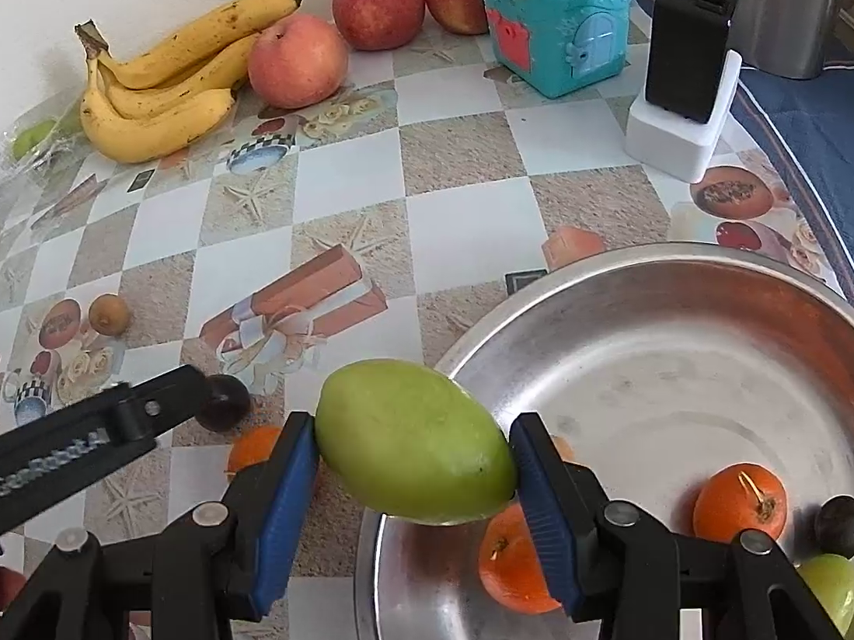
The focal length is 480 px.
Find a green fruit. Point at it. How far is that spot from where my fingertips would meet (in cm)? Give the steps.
Where the fingertips would meet: at (413, 433), depth: about 12.9 cm
Green fruit: at (416, 441), depth: about 10.0 cm
Forward = object depth - fingertip depth = 10.0 - 12.9 = -2.9 cm
Right of the fingertips: about 0.1 cm
Down from the fingertips: about -0.6 cm
Distance = sqrt(forward^2 + right^2 + down^2) = sqrt((-2.9)^2 + 0.1^2 + (-0.6)^2) = 3.0 cm
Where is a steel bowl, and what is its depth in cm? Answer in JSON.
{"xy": [684, 296], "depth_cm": 17.2}
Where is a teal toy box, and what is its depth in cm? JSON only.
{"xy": [555, 12], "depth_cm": 21.4}
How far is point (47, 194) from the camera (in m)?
0.388
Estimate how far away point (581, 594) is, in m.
0.062
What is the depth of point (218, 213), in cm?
28.4
